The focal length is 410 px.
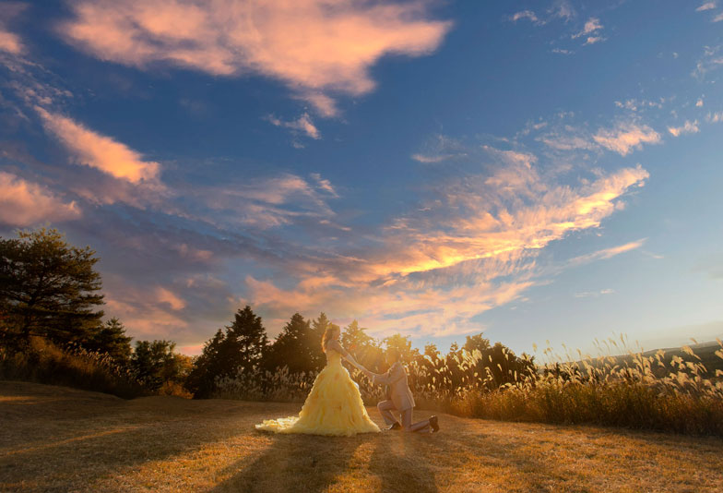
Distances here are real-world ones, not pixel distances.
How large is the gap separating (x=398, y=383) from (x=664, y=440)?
5043 millimetres

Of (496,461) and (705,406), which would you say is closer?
(496,461)

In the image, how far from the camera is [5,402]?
10.7m

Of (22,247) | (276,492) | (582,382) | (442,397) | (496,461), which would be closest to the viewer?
(276,492)

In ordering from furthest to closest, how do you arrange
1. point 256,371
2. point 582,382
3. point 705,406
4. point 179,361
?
1. point 179,361
2. point 256,371
3. point 582,382
4. point 705,406

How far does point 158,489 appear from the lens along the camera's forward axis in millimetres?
4574

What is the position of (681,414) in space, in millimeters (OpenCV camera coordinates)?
(6657, 3496, 8531)

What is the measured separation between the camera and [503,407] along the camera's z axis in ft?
37.7

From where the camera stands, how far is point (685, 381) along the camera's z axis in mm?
8961

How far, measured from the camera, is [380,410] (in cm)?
952

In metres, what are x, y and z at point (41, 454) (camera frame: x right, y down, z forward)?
(-4.61, 2.99, 5.90)

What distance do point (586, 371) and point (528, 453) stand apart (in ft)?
17.1

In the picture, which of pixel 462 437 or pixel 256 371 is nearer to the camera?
pixel 462 437

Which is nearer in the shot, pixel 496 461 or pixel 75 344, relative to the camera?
pixel 496 461

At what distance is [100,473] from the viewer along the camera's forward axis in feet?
16.6

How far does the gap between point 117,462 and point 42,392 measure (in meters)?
9.98

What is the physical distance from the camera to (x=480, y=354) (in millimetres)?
12461

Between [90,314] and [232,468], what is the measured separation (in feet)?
104

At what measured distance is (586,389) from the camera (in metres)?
10.3

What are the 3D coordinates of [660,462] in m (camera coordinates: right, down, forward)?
(4.51, 3.26, 6.19)

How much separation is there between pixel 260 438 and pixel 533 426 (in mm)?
6393

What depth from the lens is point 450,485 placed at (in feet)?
17.0

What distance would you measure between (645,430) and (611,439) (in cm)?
150
